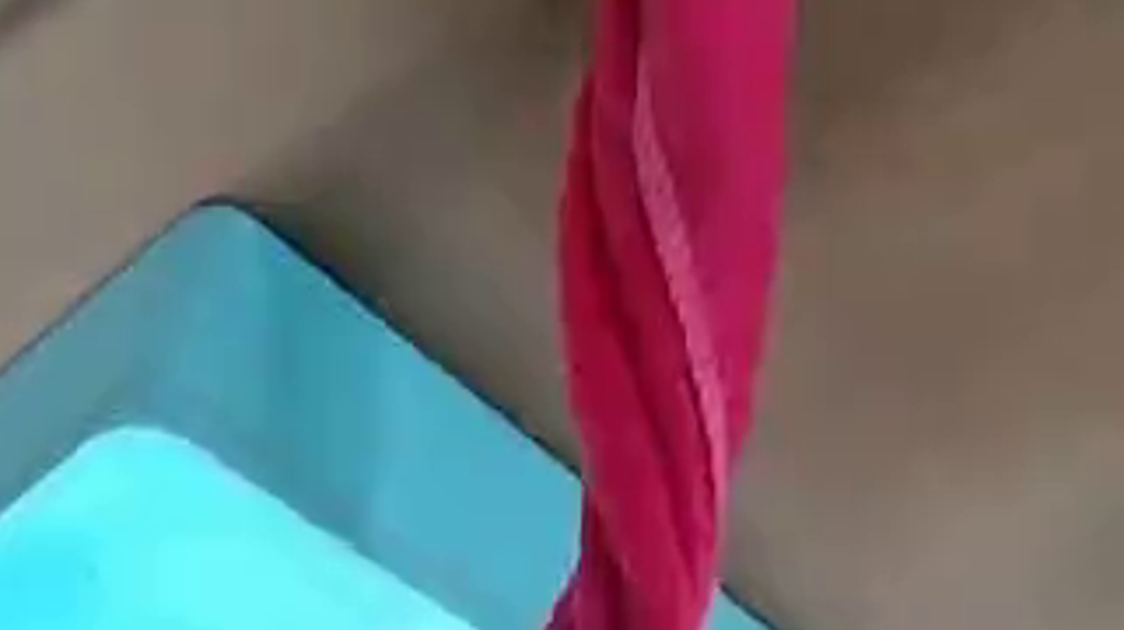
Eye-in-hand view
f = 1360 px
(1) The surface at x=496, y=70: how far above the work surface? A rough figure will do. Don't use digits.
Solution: Zero centimetres.
